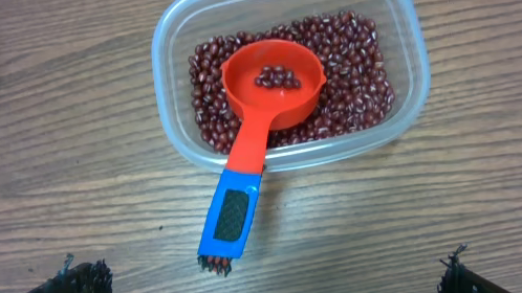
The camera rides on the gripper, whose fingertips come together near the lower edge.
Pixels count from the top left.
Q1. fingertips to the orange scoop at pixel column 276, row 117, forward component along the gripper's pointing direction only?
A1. Roughly 4.7 in.

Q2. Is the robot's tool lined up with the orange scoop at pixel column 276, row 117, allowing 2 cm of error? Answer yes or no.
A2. Yes.

